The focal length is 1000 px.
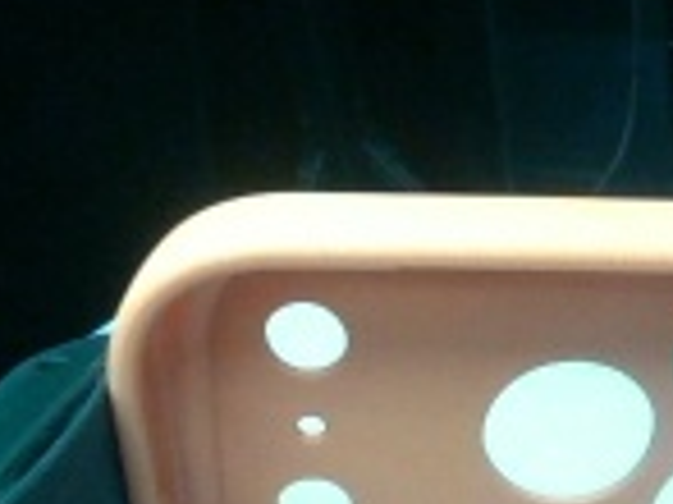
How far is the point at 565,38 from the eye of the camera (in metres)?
1.45

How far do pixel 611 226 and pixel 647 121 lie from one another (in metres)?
1.54

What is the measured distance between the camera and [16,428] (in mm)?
78

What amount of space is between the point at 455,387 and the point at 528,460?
329mm

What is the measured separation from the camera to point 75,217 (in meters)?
1.34

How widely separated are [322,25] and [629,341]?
58.61 inches

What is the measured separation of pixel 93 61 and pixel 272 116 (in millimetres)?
356

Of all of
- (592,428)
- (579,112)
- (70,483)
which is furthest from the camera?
(579,112)

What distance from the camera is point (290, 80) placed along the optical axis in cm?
161.0

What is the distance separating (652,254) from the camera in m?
0.07

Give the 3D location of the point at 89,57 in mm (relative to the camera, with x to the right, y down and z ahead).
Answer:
(-308, -244, 1322)

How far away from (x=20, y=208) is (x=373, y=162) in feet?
1.91

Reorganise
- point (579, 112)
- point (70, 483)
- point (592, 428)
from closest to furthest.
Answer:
point (70, 483) → point (592, 428) → point (579, 112)

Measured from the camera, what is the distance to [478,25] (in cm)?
143.4

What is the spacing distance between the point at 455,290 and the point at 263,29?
59.62 inches

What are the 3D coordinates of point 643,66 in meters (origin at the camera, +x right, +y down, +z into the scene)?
(0.460, -0.275, 1.474)

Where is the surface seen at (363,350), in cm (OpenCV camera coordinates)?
(0.3, 0.9, 8.7)

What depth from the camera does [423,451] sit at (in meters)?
0.09

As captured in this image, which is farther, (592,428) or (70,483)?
(592,428)

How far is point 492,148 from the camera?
1.54 m

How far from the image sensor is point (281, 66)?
5.258 ft

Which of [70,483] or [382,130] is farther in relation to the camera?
[382,130]
